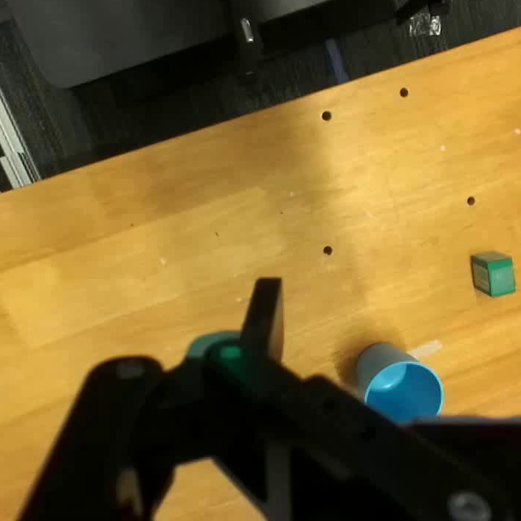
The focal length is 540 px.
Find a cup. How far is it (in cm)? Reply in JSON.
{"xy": [404, 392], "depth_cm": 61.0}
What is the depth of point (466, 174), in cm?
59.0
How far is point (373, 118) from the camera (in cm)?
56.2
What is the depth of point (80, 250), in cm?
53.4
